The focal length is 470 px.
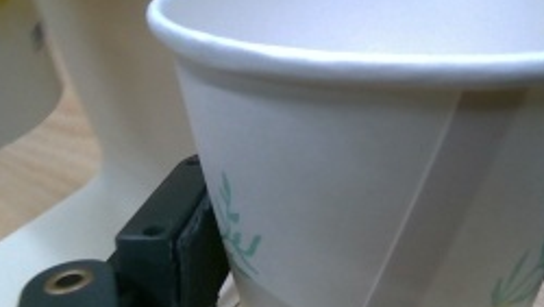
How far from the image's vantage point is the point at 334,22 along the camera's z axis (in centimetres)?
9.5

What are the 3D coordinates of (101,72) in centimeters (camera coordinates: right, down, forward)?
(-6.0, -2.9, 17.8)

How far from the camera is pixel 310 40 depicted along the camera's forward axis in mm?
94

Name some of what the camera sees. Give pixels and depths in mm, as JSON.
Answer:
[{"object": "paper cup", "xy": [401, 177], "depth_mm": 48}]

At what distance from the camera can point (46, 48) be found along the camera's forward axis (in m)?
0.140

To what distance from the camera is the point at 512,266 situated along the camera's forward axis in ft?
0.190

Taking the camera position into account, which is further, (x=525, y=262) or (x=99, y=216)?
(x=99, y=216)

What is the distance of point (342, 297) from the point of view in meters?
0.061

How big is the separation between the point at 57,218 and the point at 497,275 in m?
0.217

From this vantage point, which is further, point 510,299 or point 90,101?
point 90,101

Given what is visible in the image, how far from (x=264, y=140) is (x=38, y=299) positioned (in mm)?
37

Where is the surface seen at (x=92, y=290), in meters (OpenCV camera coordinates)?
(-0.023, 0.018, 0.066)

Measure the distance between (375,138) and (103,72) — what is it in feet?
0.493

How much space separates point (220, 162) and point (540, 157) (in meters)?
0.038

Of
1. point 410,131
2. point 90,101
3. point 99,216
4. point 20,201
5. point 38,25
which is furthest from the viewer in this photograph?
point 20,201

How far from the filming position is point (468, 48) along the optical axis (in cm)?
8.9

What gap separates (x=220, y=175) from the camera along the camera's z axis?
0.064m

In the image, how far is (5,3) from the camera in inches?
4.75
